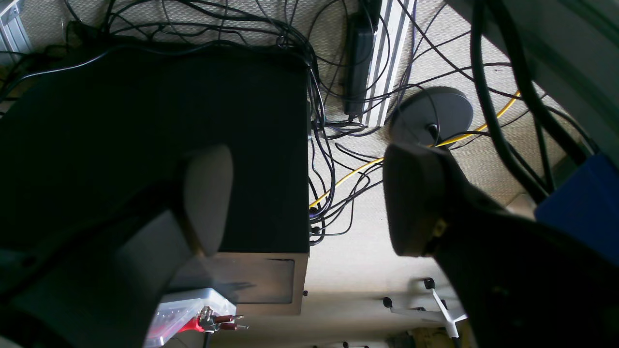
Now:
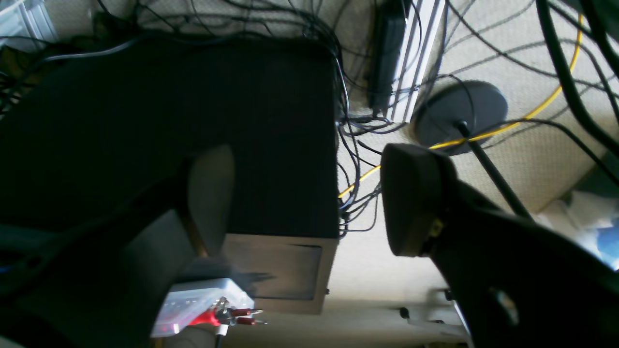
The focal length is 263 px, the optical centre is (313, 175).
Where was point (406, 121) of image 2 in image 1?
[380, 125]
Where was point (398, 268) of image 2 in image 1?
[380, 261]
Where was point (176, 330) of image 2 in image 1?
[162, 342]
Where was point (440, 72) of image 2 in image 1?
[410, 79]
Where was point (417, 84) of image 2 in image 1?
[388, 91]
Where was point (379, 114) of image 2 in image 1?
[354, 119]
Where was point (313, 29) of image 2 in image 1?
[287, 38]
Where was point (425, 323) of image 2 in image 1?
[407, 311]
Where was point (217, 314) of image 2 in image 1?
[201, 322]
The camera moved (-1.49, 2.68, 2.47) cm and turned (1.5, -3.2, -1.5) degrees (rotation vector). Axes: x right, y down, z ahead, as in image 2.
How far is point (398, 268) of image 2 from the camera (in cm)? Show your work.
Same point in image 1: (380, 261)
Lens distortion: small
Corrected for the turn = (380, 261) rotated by (-1.5, 3.2, 1.5) degrees = (394, 272)
Disparity in x = 394 - 398 = -4 px, too small to triangulate
Depth by eye ~ 125.6 cm
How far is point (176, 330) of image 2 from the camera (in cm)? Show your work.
Same point in image 1: (162, 342)
Lens distortion: small
Corrected for the turn = (162, 342) rotated by (-1.5, 3.2, 1.5) degrees = (174, 343)
Disparity in y = 343 - 330 = 13 px
Pixels from centre = 343 - 175 = 168 px
Depth = (focal length * move down - pixels from centre * move ahead) / disparity = (263 * 2.68 - 168 * 2.47) / 13 = (704.84 - 414.96) / 13 = 289.88 / 13 = 22.3 cm
